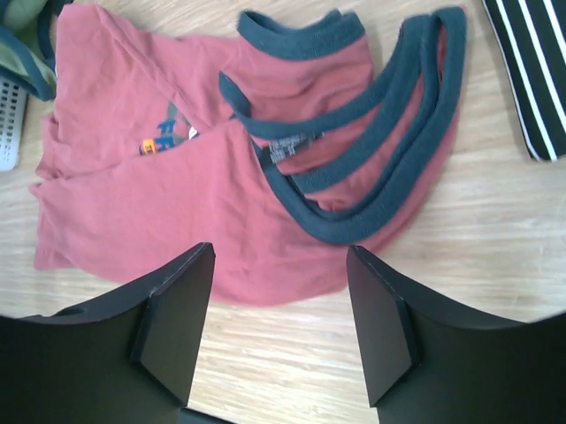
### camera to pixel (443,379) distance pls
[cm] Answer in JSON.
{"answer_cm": 6.2}

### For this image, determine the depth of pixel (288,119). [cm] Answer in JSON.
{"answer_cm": 27.3}

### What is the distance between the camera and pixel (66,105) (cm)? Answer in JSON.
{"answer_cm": 45.6}

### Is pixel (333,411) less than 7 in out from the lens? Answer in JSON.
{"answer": false}

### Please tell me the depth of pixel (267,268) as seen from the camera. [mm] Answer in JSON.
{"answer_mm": 292}

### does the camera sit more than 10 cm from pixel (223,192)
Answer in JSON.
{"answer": true}

